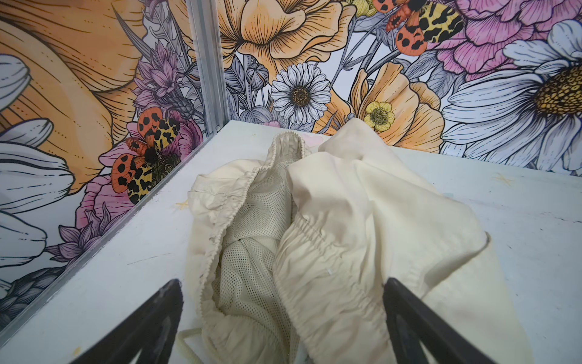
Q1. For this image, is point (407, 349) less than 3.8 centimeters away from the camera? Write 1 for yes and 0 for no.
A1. 0

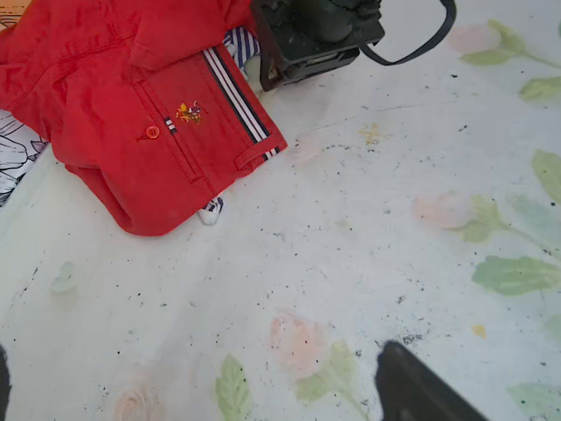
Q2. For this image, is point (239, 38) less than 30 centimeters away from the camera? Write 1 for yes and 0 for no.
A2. 0

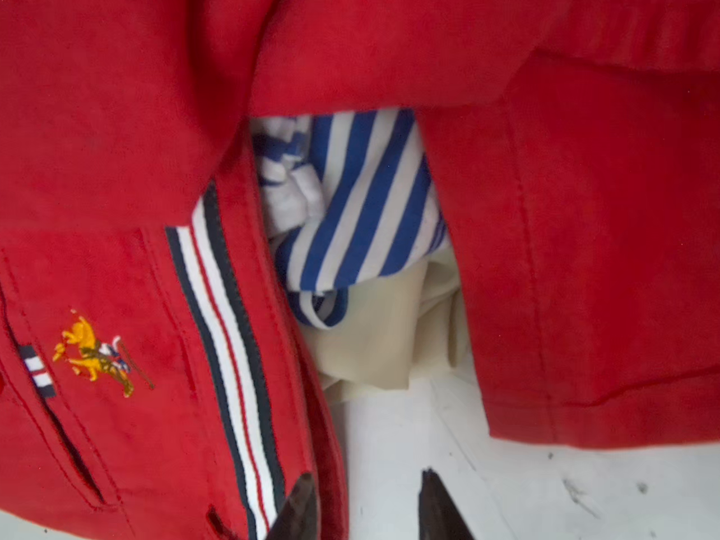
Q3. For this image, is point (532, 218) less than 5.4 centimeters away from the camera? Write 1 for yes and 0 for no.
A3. 0

